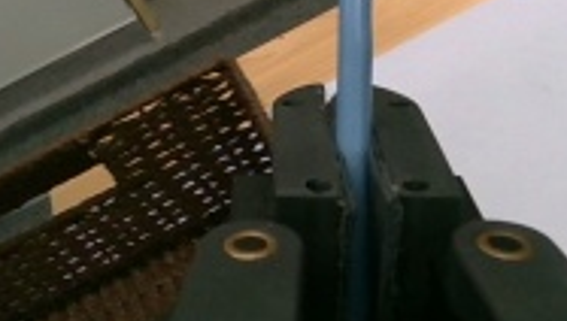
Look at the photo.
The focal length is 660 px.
If I'm looking through this camera, how far away is pixel (10, 298)?
about 16.3 inches
Which is further into the scene, pixel (429, 237) or pixel (535, 4)?
pixel (535, 4)
Where along the depth axis is pixel (140, 162), counting from the camera?
about 14.9 inches
Could you estimate how far pixel (177, 116) is from the camera?
about 14.4 inches
Tell me the distance from the camera to pixel (526, 4).
about 18.6 inches
What's the camera's distance to pixel (86, 71)?
about 58.2 inches
